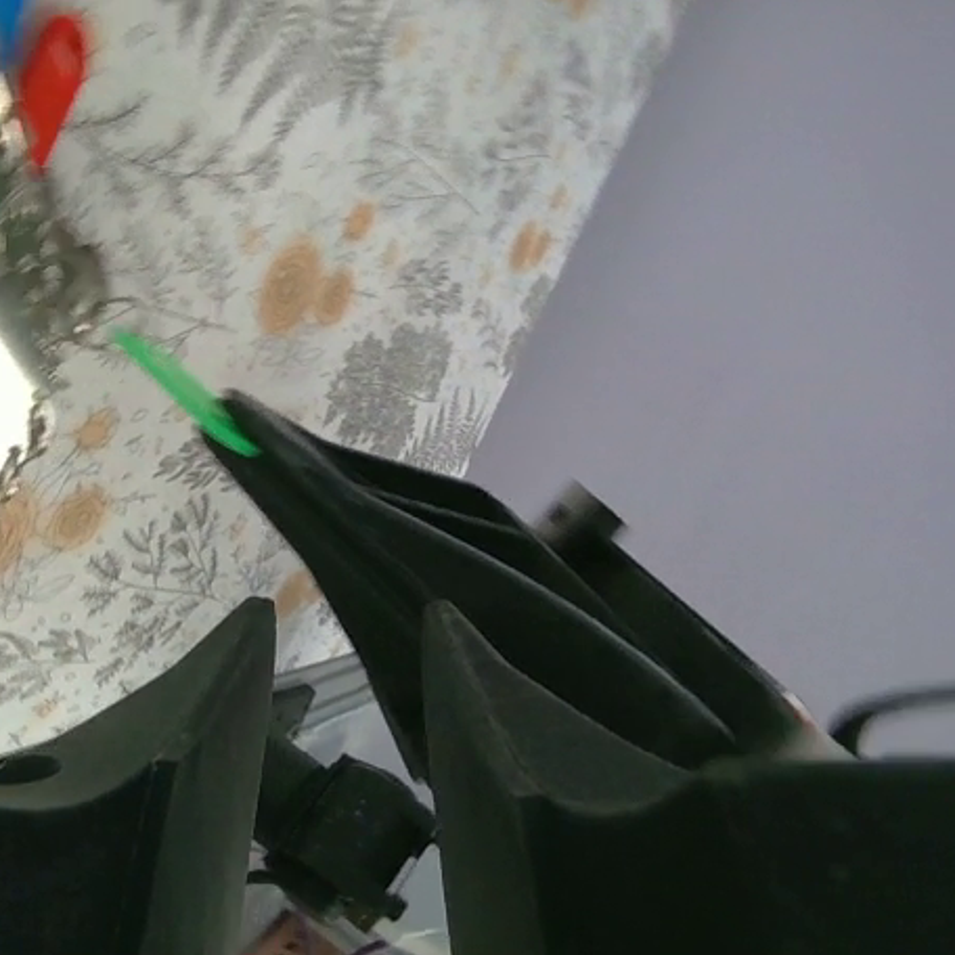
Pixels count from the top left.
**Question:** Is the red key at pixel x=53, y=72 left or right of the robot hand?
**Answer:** Left, that's it.

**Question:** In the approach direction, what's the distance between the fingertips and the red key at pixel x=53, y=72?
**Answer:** 15.2 cm.

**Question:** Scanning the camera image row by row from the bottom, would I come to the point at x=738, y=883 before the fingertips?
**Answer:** Yes.

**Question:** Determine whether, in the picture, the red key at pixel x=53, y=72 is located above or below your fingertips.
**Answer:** The red key at pixel x=53, y=72 appears above the fingertips in the picture.

